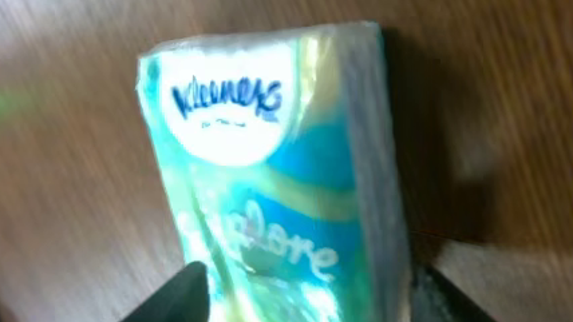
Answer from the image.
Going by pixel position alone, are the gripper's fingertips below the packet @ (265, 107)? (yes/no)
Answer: yes
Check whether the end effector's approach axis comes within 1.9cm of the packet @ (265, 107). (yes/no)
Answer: no
